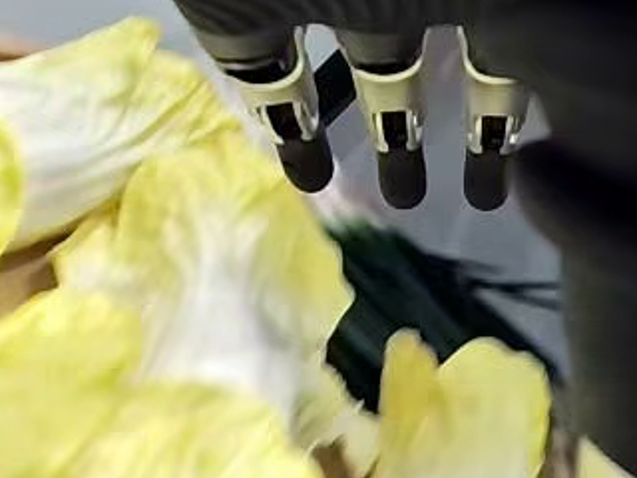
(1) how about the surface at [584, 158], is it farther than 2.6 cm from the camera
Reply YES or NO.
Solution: YES
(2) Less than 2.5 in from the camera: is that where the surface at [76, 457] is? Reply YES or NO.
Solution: NO
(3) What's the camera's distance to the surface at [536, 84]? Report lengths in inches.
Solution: 2.2 in
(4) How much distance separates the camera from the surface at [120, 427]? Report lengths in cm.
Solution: 13.7 cm
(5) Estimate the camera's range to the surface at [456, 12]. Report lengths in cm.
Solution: 7.9 cm
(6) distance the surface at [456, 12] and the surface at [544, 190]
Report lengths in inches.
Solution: 1.2 in
